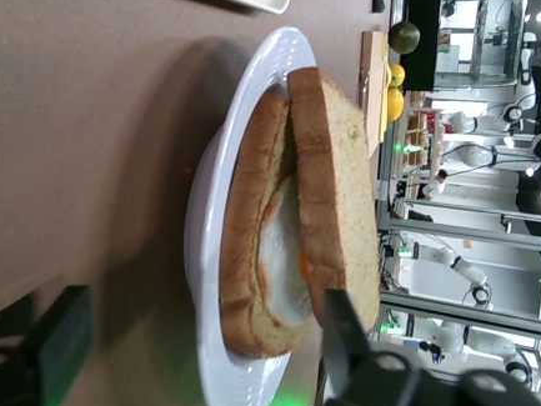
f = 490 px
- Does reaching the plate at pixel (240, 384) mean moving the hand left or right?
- Pretty sure it's right.
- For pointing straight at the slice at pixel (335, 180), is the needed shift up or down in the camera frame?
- Looks like up.
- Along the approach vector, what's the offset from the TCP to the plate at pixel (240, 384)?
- 7.5 centimetres.
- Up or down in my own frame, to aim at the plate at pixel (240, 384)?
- Down, in the image.
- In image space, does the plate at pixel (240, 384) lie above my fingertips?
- No.
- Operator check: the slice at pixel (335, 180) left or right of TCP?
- Hmm, right.
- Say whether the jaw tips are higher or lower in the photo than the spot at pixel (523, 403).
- The jaw tips are higher in the photo.
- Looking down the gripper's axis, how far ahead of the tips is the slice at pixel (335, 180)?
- 8.4 centimetres from the fingertips.
